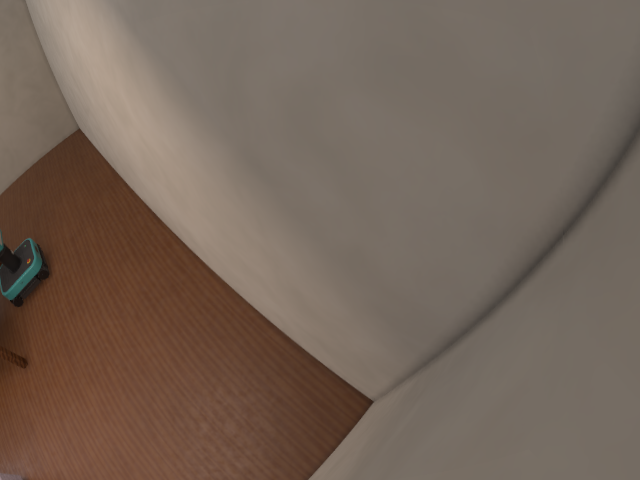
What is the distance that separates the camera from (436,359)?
0.71 metres

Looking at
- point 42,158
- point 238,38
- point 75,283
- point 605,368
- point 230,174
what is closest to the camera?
point 605,368

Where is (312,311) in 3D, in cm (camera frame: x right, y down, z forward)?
(-2.9, 27.7, 117.6)

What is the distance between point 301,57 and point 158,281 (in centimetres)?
217.6

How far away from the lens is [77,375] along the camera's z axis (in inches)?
64.38

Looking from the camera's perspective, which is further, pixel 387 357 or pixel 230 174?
pixel 387 357

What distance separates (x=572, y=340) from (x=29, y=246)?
348.8 centimetres

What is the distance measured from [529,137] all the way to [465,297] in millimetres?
330

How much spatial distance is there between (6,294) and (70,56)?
6.909 feet

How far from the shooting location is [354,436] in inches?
45.50

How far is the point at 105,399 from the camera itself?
1.56 metres

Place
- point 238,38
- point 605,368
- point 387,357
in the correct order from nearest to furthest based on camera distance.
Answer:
1. point 605,368
2. point 238,38
3. point 387,357

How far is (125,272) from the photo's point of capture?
216.2 centimetres

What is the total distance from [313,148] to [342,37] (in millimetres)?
221

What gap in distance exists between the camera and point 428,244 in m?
0.50

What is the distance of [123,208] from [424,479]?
3.13 m

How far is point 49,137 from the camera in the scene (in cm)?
327.6

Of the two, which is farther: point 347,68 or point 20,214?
point 20,214

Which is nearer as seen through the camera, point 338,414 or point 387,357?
point 387,357

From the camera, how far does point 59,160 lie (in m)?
3.19

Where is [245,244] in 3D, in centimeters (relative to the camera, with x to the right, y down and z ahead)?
(-29.0, 1.7, 118.0)

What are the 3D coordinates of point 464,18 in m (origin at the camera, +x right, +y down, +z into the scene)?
(0.143, -0.220, 0.228)

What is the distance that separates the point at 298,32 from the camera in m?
0.37
